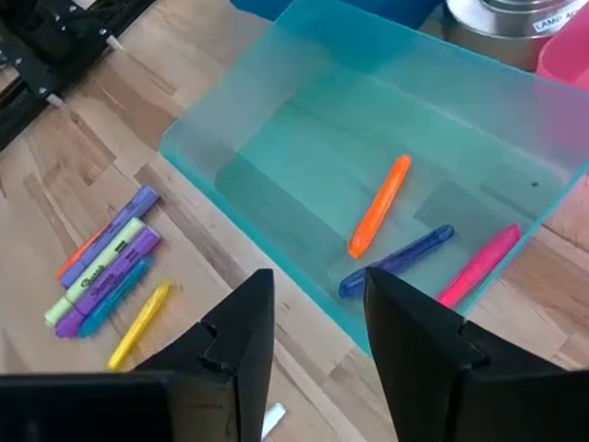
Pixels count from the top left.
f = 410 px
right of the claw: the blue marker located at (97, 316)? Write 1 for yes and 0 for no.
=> 0
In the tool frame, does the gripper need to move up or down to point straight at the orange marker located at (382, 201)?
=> down
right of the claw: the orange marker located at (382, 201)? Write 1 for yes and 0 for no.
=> 1
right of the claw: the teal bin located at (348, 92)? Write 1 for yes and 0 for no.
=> 1
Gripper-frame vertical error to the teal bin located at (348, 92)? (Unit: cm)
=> up: 2.8 centimeters
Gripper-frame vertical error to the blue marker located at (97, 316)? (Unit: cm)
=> down: 15.1 centimeters
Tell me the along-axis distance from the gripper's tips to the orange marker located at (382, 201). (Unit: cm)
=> 19.1 centimeters
